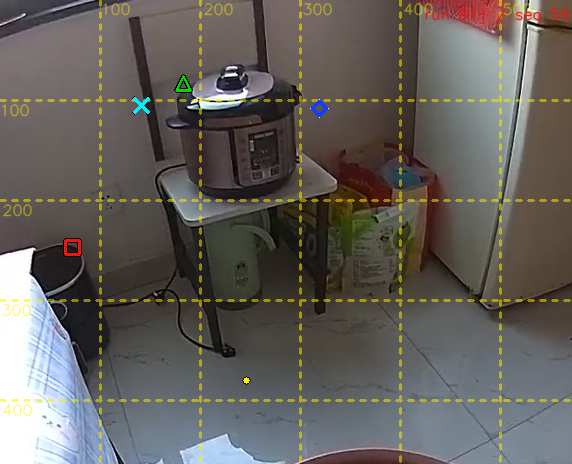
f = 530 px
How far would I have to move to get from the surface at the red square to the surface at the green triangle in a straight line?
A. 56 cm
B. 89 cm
A. 56 cm
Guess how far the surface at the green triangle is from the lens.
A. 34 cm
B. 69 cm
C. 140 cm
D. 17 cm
C. 140 cm
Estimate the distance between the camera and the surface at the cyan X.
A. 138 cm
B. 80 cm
A. 138 cm
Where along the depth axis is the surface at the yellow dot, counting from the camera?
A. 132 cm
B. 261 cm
A. 132 cm
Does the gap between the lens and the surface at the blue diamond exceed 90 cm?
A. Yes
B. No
A. Yes
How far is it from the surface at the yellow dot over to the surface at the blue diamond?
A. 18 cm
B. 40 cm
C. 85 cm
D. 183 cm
C. 85 cm
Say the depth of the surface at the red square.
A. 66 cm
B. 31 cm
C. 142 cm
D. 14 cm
C. 142 cm
